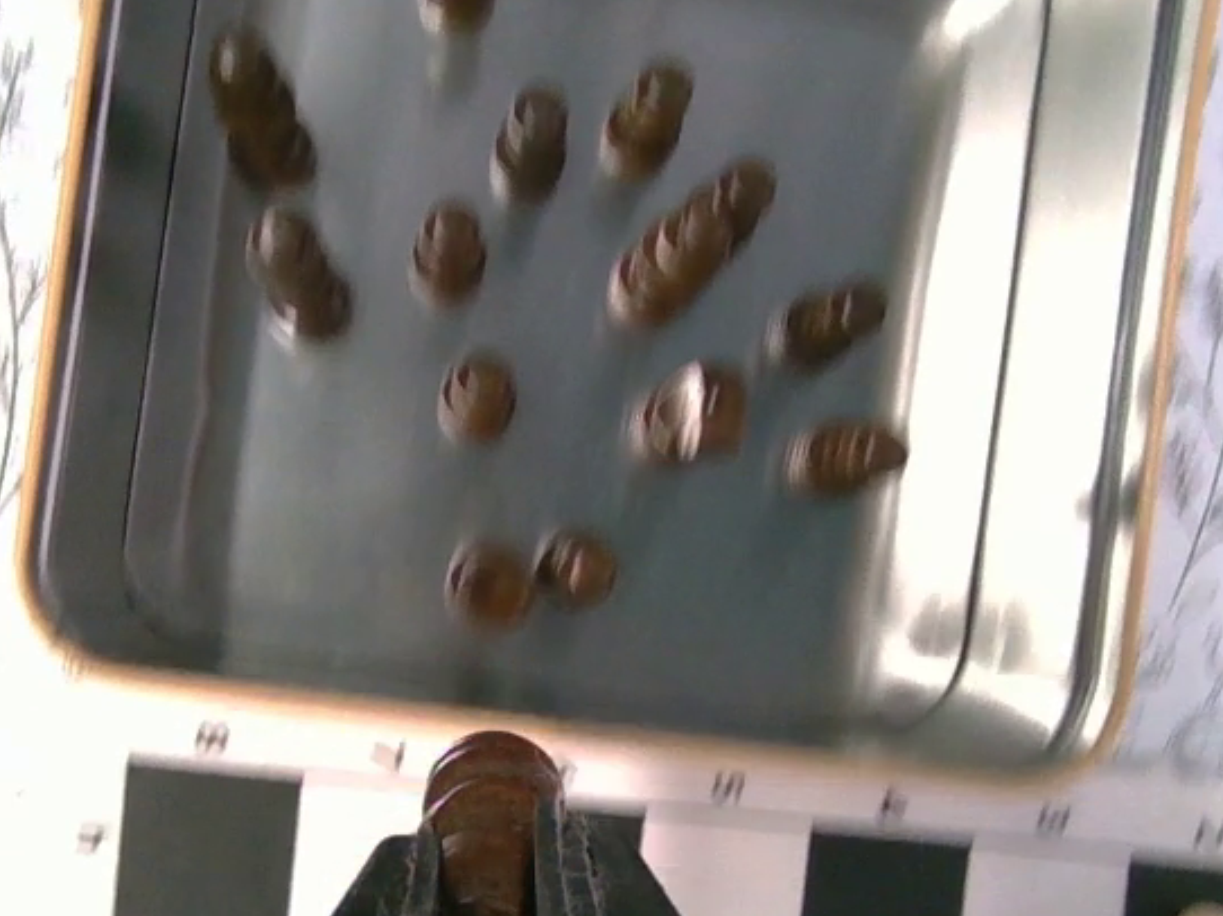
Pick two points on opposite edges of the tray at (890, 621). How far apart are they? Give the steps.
True size ≈ 18.3 cm
Edges: (57, 288), (1151, 385)
Size in the image = √((1151 - 57)² + (385 - 288)²) = 1098 px
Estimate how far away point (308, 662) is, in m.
0.205
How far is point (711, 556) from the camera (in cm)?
20.9
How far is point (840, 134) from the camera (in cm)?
20.9
